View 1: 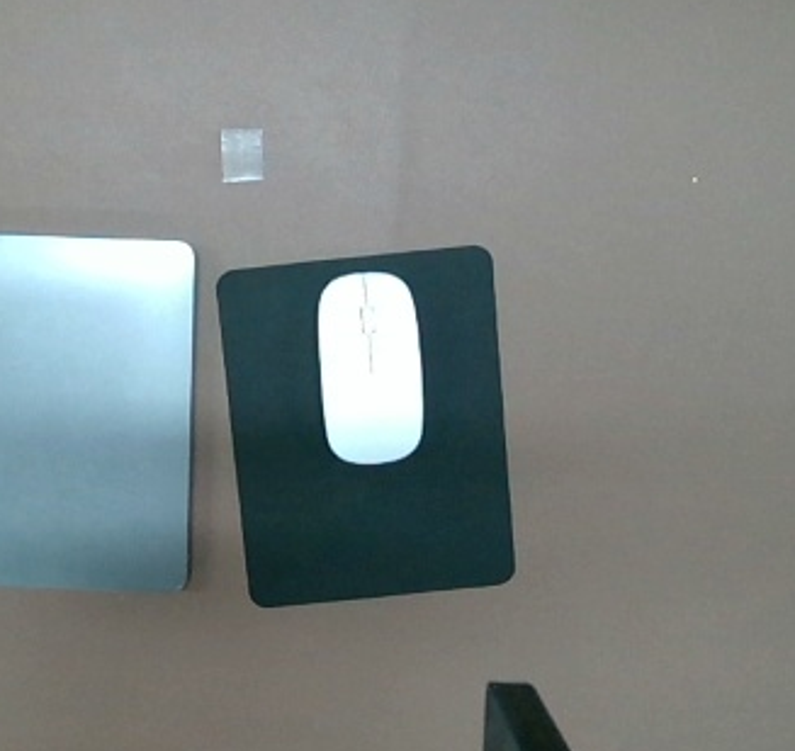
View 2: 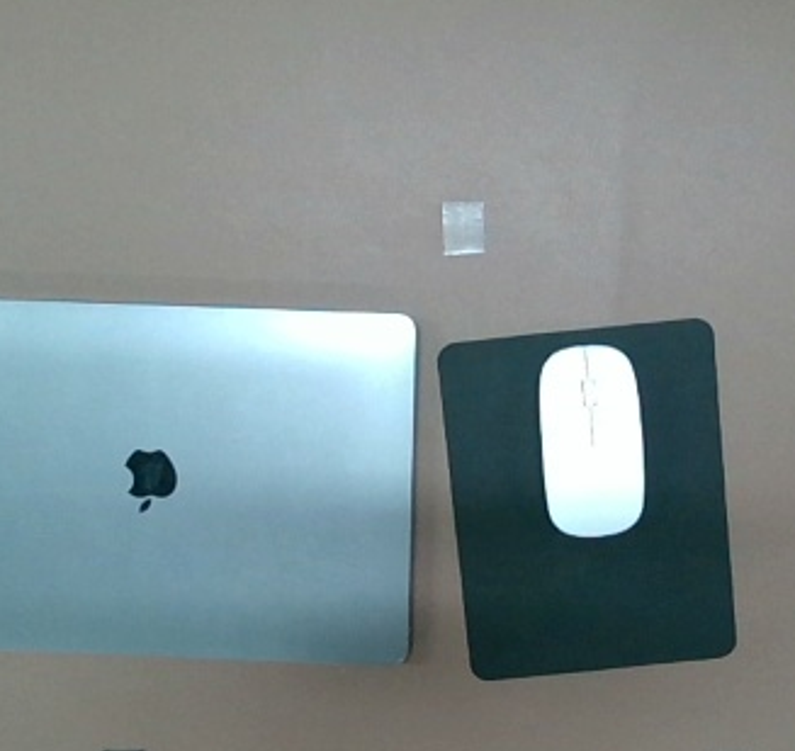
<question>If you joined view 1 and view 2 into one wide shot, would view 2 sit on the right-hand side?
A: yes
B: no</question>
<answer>B</answer>
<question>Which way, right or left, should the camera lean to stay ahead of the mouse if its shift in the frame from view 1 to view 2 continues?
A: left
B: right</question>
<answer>B</answer>
